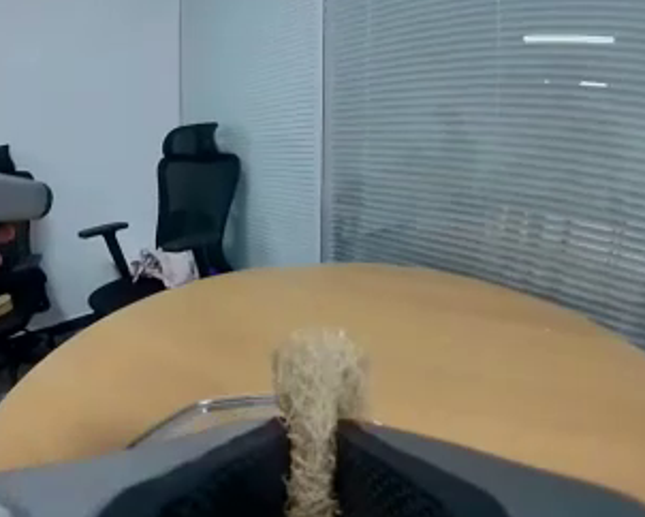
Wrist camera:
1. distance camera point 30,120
Around 50.6 in.
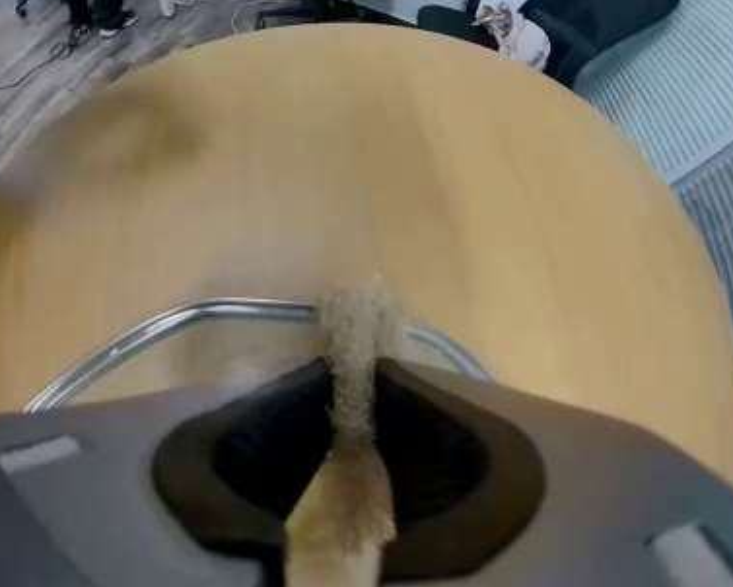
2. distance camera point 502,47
Around 31.1 in.
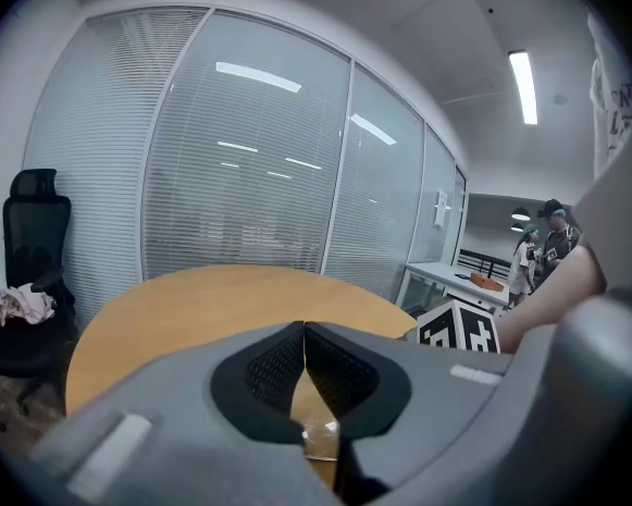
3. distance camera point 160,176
Around 22.2 in.
